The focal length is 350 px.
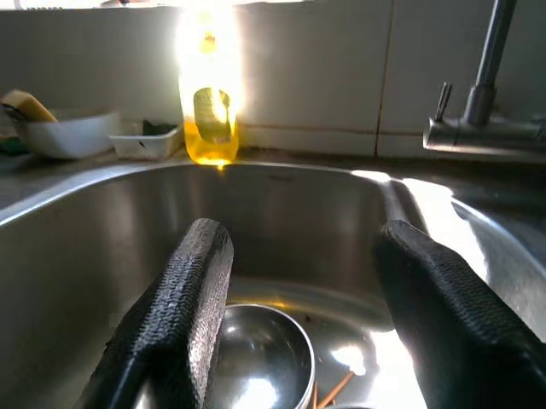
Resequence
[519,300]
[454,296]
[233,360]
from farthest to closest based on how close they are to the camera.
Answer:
[233,360], [519,300], [454,296]

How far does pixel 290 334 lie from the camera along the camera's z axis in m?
0.382

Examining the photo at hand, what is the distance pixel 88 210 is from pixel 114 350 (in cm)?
37.8

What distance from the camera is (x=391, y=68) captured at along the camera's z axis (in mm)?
419

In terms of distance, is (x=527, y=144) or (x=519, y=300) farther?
(x=527, y=144)

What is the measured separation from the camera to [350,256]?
0.448 meters

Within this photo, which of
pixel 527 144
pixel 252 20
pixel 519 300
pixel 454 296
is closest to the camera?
pixel 454 296

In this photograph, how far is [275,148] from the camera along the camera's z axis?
1.635 ft

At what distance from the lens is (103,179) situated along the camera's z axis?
1.339 feet

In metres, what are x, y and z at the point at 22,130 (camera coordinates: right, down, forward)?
(-0.328, -0.090, 0.448)

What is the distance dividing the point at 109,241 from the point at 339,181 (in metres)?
0.286

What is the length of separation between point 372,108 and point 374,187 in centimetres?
10.8

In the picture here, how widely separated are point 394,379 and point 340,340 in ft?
0.244

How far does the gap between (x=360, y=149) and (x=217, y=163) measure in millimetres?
193

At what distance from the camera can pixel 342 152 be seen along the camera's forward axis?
1.556ft

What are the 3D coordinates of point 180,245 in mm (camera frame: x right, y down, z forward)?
(-22, 11, 82)

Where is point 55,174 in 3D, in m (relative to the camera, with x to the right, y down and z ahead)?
(-0.271, -0.032, 0.426)

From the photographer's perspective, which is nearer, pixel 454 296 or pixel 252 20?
pixel 454 296

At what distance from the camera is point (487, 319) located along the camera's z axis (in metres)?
0.061

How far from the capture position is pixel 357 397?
37.0 centimetres

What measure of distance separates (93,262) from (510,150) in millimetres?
452

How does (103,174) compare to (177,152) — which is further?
(177,152)

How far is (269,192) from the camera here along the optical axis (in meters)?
0.455
